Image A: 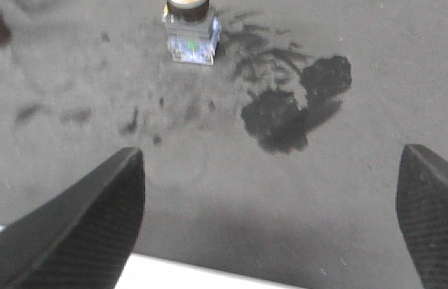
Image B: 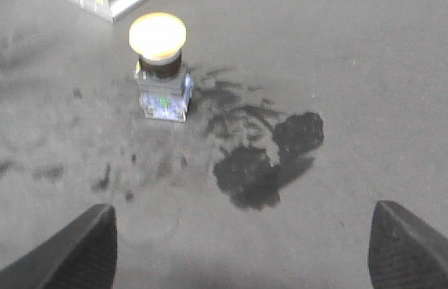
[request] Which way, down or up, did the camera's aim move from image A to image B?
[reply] Up
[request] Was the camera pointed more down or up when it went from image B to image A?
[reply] Down
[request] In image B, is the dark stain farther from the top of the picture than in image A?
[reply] Yes
